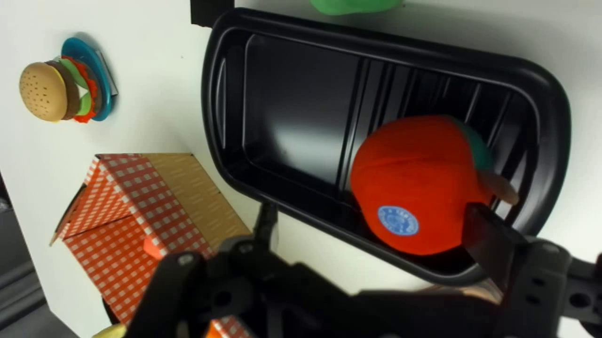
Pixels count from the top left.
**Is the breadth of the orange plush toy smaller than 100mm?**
yes

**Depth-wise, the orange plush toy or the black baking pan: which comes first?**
the orange plush toy

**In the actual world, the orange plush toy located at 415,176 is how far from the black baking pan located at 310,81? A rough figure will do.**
approx. 131mm

